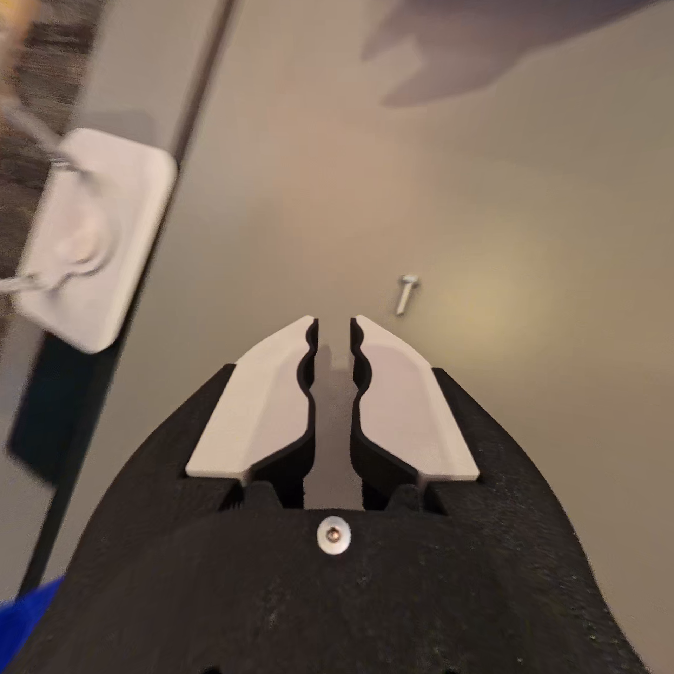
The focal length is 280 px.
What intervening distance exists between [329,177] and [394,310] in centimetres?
13.0

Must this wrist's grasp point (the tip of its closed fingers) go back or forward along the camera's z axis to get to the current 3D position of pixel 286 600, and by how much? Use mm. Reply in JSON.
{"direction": "back", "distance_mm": 102}

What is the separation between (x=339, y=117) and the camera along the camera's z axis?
0.806ft

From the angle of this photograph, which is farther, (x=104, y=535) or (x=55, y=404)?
(x=55, y=404)

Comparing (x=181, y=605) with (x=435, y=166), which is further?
(x=435, y=166)

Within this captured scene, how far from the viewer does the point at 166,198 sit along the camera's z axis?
0.965 feet

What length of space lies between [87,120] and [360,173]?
0.338m

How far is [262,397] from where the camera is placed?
82 millimetres

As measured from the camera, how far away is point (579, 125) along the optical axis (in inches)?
7.84

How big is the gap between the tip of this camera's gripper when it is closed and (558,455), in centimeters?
18.4

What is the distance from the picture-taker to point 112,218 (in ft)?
0.987

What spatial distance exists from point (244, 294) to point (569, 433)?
275mm

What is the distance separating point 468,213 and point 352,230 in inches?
3.53

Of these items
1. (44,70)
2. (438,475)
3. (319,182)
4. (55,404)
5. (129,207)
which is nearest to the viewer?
(438,475)

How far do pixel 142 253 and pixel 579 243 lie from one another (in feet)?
1.250

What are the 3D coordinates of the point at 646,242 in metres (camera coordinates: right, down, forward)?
(0.204, -0.063, 0.187)

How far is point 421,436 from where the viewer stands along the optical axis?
72mm

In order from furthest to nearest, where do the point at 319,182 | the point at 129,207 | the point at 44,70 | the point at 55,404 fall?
the point at 44,70
the point at 55,404
the point at 129,207
the point at 319,182

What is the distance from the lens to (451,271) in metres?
0.218

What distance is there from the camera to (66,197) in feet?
1.045

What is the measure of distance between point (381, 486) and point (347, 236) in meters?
0.208

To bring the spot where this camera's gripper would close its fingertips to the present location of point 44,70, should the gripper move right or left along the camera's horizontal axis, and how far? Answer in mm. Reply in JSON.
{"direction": "left", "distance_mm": 1503}

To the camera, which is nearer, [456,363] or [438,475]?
[438,475]

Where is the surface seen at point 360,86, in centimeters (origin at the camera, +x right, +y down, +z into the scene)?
(2.0, -21.4, 24.2)

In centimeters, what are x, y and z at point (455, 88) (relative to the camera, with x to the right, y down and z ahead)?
(9.3, -19.5, 22.2)

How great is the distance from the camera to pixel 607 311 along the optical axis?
0.625 ft

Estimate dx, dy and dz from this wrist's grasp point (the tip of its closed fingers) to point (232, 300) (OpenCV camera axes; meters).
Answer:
(-0.097, -0.026, 0.122)
